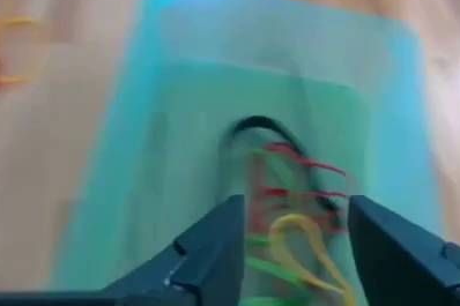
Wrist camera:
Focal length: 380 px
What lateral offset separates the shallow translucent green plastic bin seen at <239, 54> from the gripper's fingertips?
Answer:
I'd say 1.4 inches left.
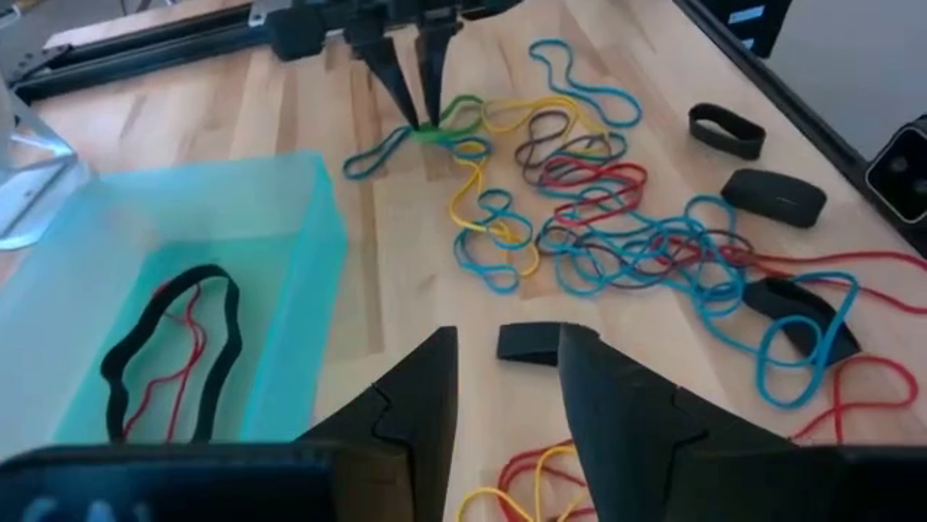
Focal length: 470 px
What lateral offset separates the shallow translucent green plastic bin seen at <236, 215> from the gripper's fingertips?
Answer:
I'd say 7.2 inches left.
